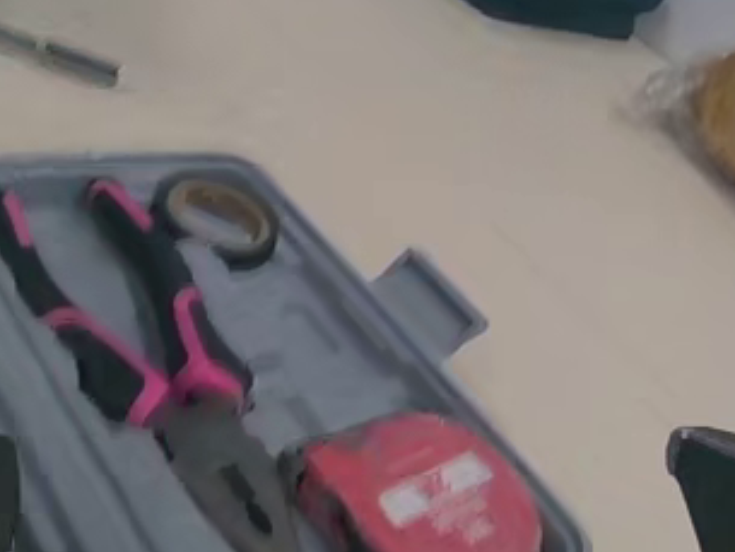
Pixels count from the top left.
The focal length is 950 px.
Operator: In this picture, how far from the camera is the point at (661, 377)?
Robot: Approximately 15.8 inches
Operator: What's the camera's distance to the point at (712, 25)?
Robot: Approximately 30.6 inches
Operator: Say how far the point at (249, 249) is from the point at (661, 377).
Robot: Approximately 7.3 inches
